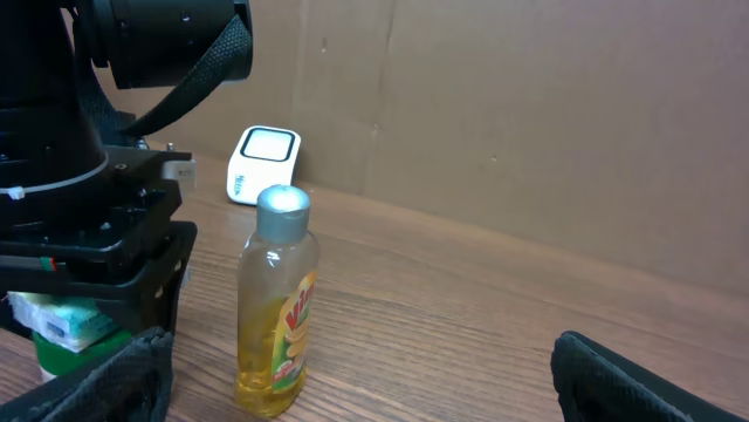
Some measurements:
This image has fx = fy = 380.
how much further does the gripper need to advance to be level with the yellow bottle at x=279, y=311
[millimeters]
110
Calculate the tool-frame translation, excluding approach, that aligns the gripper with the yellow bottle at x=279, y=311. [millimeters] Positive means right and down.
(-56, 79)
